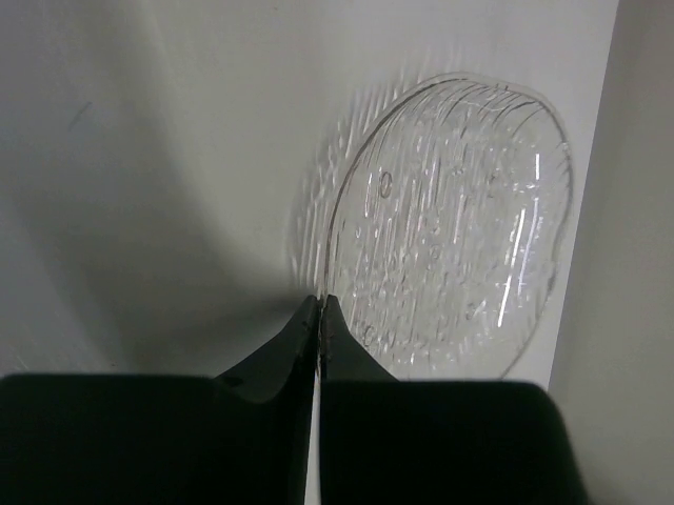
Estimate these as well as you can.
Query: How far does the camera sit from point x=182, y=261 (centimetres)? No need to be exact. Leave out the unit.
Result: 11
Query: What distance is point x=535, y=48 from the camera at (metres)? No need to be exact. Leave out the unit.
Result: 0.20
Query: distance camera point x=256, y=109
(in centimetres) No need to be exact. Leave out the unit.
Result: 11
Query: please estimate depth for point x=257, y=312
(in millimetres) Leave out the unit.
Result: 136
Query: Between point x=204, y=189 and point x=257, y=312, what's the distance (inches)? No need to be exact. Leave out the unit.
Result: 2
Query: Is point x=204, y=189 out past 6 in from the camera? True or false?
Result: False
